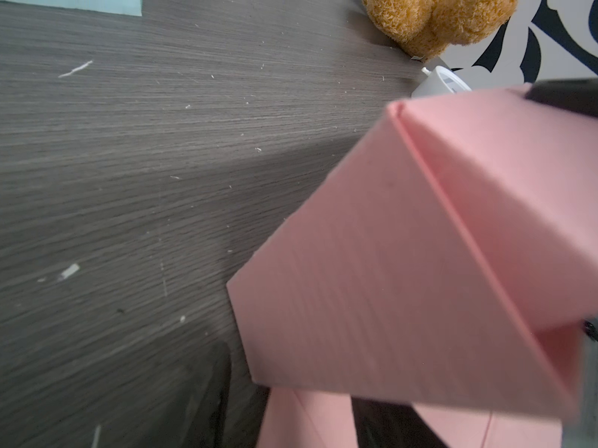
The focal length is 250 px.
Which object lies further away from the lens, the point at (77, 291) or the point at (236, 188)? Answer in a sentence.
Ranking the point at (77, 291) and the point at (236, 188) by depth, the farther comes out as the point at (236, 188).
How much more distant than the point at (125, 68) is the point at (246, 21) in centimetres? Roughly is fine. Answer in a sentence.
Along the viewing axis, the point at (246, 21) lies beyond the point at (125, 68) by 10 cm.
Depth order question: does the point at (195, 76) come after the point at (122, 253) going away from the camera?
Yep.
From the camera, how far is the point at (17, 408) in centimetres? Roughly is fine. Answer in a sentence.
The point at (17, 408) appears at a camera distance of 8 cm.
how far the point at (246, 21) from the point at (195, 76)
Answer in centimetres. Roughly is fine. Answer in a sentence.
Between the point at (246, 21) and the point at (195, 76), the distance is 12 cm.
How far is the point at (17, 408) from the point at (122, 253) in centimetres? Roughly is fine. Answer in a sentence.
The point at (17, 408) and the point at (122, 253) are 5 cm apart.
